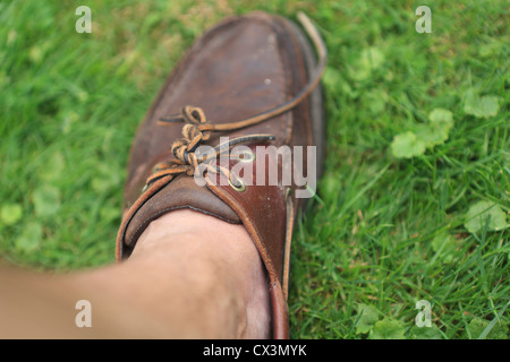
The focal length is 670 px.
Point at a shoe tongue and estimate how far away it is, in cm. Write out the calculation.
Location: (172, 203)
Edges: (126, 225), (217, 196)
Span in pixels = sqrt((217 - 126)^2 + (225 - 196)^2) = 96 px
True span: about 4.8 cm
Distance from the camera = focal length * true span / span in pixels = 670 * 4.8 / 96 = 33.5 cm
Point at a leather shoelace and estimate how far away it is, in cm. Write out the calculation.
Location: (205, 128)
Edges: (144, 189), (325, 53)
Span in pixels = sqrt((325 - 144)^2 + (189 - 53)^2) = 226 px
True span: about 12.4 cm
Distance from the camera = focal length * true span / span in pixels = 670 * 12.4 / 226 = 36.8 cm
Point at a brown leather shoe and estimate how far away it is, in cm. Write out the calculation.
Location: (251, 114)
Edges: (266, 15), (273, 336)
Span in pixels = sqrt((273 - 266)^2 + (336 - 15)^2) = 321 px
True span: about 19.4 cm
Distance from the camera = focal length * true span / span in pixels = 670 * 19.4 / 321 = 40.5 cm
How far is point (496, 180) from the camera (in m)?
0.380
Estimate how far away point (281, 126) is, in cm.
40.1
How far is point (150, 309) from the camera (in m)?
0.278
